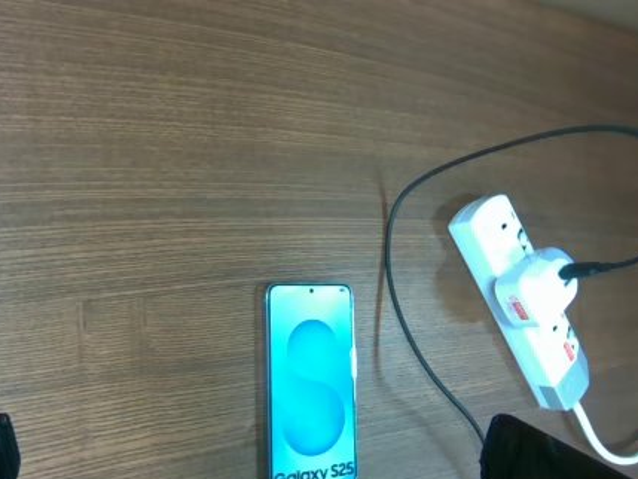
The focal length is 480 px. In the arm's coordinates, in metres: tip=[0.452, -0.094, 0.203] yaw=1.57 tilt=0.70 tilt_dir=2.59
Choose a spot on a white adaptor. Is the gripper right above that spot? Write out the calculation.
White adaptor: pixel (527, 292)
Spot straight below the gripper: (107, 363)
Gap right in the image ≈ 0.310 m
Gap up in the image ≈ 0.052 m
Image right, in the arm's axes = (cos(yaw), sin(yaw)) = (cos(1.57), sin(1.57)) = (0.001, 1.000)
Image up, in the arm's axes = (-sin(yaw), cos(yaw)) = (-1.000, 0.001)
Move = gap right × image right + gap up × image up = 0.310 × (0.001, 1.000) + 0.052 × (-1.000, 0.001) = (-0.052, 0.310) m
Goal = tip + move = (0.452, -0.094) + (-0.052, 0.310) = (0.400, 0.216) m
Length of the move = √((-0.052)² + 0.310²) = 0.314 m
Lined up (within 0.02 m)? 0.314 ≥ 0.02, so no
